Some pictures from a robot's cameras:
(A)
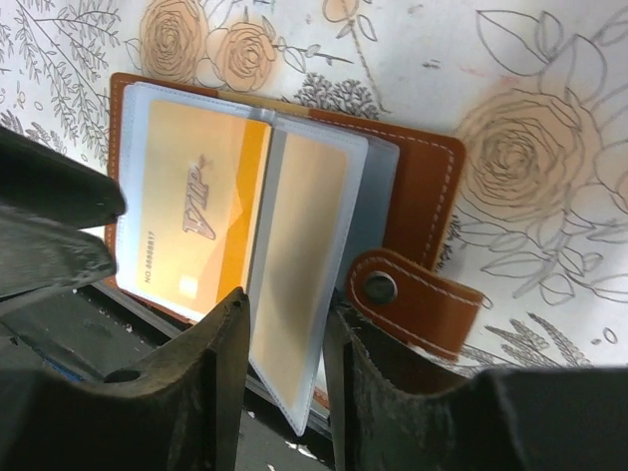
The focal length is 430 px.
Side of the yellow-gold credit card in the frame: left.
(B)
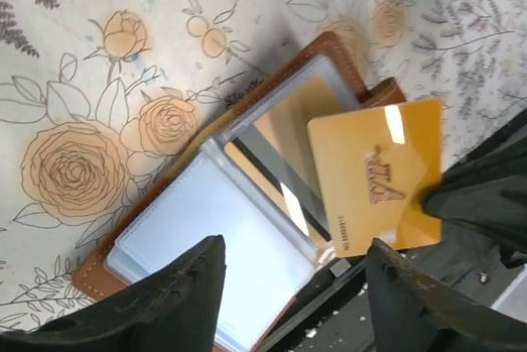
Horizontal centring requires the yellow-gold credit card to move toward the left.
